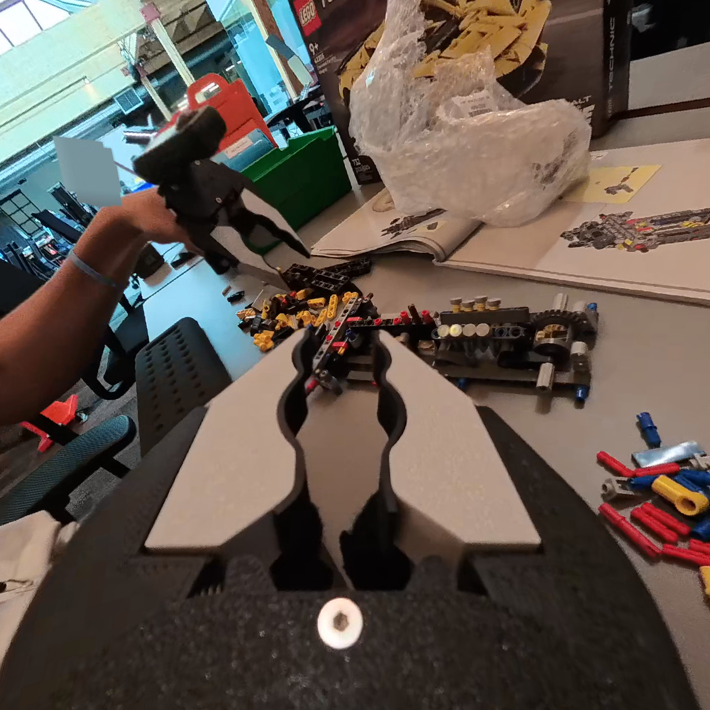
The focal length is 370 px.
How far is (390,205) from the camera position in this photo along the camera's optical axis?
0.532m

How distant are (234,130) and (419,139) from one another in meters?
1.342

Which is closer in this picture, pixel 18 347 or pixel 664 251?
pixel 664 251

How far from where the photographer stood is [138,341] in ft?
4.223

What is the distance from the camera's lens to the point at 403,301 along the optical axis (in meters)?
0.344

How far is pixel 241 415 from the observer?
9.0 cm

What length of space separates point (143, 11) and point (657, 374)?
7414mm

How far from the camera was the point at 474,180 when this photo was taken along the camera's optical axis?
1.040 feet

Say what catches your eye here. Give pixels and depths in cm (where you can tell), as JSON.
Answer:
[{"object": "crumpled clear bag", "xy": [453, 143]}, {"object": "grey desk", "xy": [665, 374], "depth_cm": 18.9}, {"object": "part-built chassis", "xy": [501, 336], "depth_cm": 21.7}]

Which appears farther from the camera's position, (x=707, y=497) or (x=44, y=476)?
(x=44, y=476)

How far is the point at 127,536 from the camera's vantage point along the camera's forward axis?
0.062 metres

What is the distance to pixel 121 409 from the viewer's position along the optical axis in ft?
6.894

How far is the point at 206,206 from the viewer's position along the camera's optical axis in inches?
15.08

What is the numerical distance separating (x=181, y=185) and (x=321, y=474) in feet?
1.059

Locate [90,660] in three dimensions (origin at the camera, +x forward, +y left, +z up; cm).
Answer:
(4.7, 3.6, -4.1)

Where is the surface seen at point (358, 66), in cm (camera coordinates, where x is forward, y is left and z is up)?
(52.4, -0.5, 39.7)

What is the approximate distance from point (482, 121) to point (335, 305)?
0.194m

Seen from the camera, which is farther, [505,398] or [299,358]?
[505,398]
